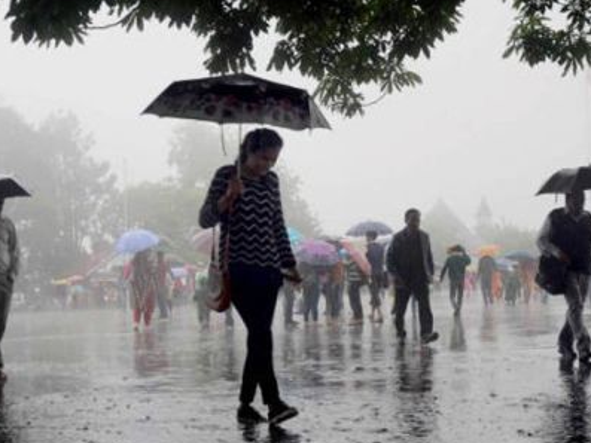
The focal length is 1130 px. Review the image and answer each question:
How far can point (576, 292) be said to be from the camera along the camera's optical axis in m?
11.4

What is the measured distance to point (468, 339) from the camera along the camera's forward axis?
17.0 metres

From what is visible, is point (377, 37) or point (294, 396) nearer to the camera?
point (294, 396)

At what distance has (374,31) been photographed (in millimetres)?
11743

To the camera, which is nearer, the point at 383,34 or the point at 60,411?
the point at 60,411

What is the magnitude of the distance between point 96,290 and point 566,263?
5173 centimetres

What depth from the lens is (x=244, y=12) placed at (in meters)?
9.57

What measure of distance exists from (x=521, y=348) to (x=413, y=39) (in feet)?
16.0

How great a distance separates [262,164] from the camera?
7.40m

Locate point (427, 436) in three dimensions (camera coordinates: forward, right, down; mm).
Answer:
(6636, 770, 1254)

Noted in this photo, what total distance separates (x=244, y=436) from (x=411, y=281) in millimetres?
9914

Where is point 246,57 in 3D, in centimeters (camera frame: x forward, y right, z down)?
(974, -42, -141)

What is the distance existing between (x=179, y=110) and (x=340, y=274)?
18.3 metres

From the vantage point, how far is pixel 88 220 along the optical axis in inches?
3002

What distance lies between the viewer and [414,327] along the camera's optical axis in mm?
20415

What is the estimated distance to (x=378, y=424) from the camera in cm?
719

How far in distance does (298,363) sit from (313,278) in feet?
39.0

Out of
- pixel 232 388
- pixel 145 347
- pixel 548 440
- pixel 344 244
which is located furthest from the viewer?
pixel 344 244

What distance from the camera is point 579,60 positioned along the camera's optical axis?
487 inches

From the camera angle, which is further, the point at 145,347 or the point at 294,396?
the point at 145,347

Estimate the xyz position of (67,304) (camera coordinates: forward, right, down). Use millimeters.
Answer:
(63425, -12900, 4678)

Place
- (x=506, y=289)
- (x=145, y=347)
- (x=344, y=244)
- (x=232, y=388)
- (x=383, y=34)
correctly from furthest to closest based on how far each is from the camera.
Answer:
(x=506, y=289) → (x=344, y=244) → (x=145, y=347) → (x=383, y=34) → (x=232, y=388)

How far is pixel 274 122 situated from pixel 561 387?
3444 mm
